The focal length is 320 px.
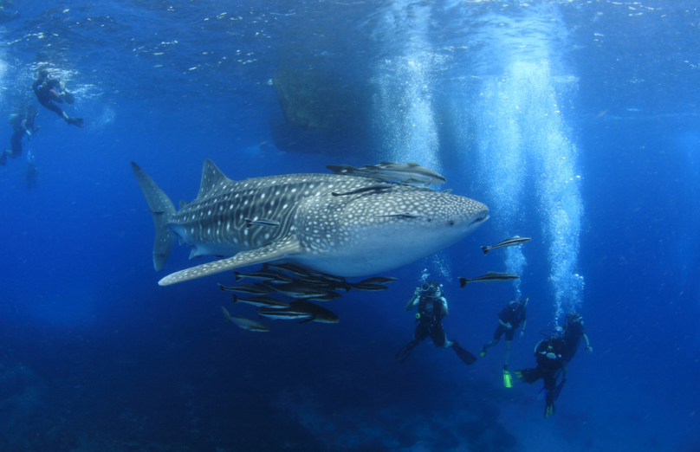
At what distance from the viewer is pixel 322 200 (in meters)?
3.76

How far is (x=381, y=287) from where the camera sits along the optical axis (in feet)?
12.1

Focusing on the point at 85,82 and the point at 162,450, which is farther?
the point at 85,82

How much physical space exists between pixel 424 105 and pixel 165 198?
22.7 meters

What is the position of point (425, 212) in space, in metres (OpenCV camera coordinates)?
(0.66, -0.12, 2.78)

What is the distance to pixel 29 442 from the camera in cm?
901

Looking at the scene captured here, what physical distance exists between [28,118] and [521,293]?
45.5m

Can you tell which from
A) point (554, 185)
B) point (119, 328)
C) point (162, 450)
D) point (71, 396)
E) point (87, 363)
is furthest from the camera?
point (554, 185)

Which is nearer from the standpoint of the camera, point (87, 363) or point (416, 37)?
point (87, 363)

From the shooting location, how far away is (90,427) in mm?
9211

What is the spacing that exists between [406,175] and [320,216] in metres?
1.31

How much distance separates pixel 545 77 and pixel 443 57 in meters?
8.97

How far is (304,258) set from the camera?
3545mm

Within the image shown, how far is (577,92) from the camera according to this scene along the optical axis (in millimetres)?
26375

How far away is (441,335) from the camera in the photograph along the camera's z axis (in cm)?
878

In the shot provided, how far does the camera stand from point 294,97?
59.3 ft

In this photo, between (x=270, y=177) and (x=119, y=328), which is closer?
(x=270, y=177)

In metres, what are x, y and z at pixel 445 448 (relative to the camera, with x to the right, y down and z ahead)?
(3.50, 8.17, 11.65)

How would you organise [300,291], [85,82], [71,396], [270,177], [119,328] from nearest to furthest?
1. [300,291]
2. [270,177]
3. [71,396]
4. [119,328]
5. [85,82]

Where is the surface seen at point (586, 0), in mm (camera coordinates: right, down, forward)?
(9621, -9198, 12969)

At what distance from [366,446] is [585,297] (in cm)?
8630

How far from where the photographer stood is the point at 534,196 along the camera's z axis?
66.1 meters

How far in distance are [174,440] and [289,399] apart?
3555mm
